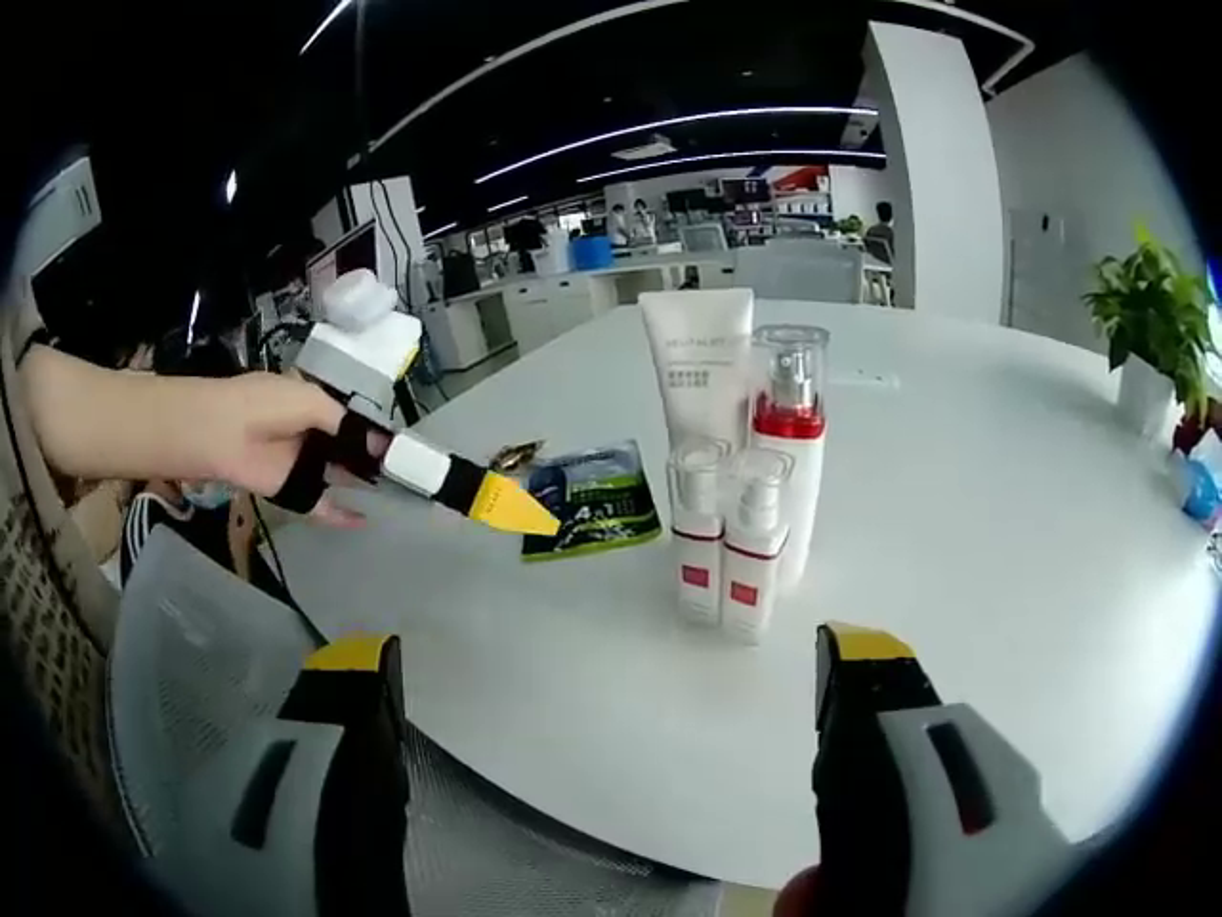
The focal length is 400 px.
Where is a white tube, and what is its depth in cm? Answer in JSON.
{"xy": [697, 329], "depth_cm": 19.3}
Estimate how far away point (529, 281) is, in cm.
276.3
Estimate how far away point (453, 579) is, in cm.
30.4
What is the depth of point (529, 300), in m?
2.843
